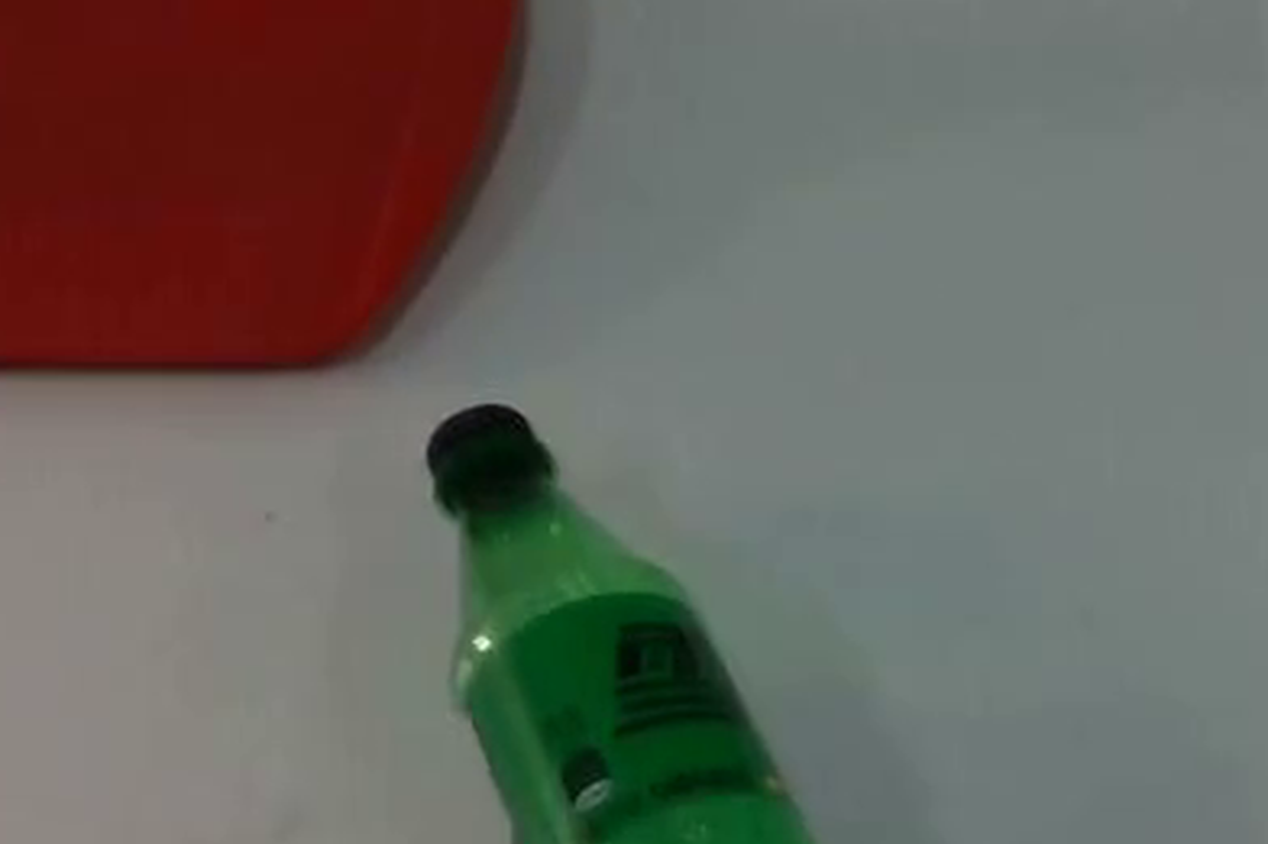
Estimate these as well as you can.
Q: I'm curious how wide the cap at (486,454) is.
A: about 0.028 m
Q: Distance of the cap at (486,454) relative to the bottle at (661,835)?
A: about 0.131 m
